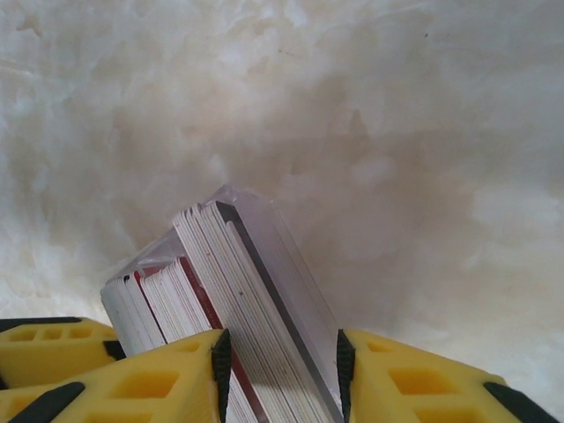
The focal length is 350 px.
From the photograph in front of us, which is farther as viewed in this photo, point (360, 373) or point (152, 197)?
point (152, 197)

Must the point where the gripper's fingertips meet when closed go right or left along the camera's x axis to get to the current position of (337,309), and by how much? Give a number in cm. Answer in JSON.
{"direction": "right", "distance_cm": 2.6}

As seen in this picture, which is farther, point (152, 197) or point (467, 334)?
point (152, 197)

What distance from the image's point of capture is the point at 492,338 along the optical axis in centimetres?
13.7

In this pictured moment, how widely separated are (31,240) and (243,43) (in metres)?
0.226

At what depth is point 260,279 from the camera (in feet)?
0.347

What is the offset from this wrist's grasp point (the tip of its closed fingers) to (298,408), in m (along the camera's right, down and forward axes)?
(0.004, 0.023, 0.010)

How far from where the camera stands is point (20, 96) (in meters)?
0.250

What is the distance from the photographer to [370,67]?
0.477 ft

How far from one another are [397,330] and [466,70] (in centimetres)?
11.0

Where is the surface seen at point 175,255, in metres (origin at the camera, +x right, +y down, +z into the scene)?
(-0.039, 0.015, 0.128)

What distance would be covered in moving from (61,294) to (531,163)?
0.982 feet

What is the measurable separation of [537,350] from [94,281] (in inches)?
9.91

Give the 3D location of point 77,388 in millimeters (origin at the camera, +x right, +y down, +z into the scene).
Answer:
(-37, 32, 62)

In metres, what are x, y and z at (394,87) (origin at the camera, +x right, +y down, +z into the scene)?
(0.046, -0.053, 0.142)

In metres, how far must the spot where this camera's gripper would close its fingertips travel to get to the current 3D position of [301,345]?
0.018

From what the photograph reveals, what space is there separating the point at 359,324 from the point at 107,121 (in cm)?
18.9

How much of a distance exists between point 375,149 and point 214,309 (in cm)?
9.3

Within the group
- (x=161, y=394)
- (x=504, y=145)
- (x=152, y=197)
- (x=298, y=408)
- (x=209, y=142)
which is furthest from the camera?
(x=152, y=197)

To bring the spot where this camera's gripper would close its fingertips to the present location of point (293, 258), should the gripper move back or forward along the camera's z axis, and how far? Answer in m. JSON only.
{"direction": "forward", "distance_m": 0.067}

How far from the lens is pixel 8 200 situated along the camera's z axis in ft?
0.897

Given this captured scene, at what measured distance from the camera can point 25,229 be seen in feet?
0.879

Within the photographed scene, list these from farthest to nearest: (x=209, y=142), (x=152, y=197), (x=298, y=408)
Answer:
(x=152, y=197)
(x=209, y=142)
(x=298, y=408)

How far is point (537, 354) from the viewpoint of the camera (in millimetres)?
131

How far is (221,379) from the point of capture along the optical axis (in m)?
0.090

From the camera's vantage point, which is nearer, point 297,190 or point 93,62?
point 297,190

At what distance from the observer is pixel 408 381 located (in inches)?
2.77
